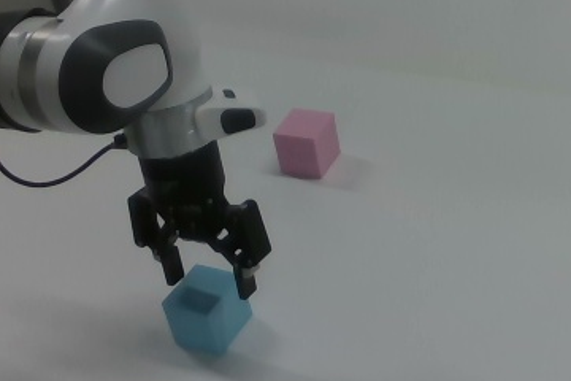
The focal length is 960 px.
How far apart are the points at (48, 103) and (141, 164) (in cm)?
15.1
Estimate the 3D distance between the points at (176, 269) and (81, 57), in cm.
31.8
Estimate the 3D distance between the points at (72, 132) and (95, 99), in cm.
4.4
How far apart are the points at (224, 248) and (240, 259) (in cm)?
1.9
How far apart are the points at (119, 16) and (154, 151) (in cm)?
13.7
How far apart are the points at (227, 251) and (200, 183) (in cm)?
7.6
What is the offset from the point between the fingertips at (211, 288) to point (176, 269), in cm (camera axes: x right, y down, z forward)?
-3.9, -1.7, 1.6
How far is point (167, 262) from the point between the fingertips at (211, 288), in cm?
5.2
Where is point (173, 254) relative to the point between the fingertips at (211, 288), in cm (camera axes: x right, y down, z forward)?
-4.1, -3.2, 1.0
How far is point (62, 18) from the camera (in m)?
0.778
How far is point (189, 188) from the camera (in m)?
0.889
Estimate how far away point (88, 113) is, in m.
0.757
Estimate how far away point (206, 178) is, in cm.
89.7
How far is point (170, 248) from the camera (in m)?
0.982
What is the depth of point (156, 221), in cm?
98.4
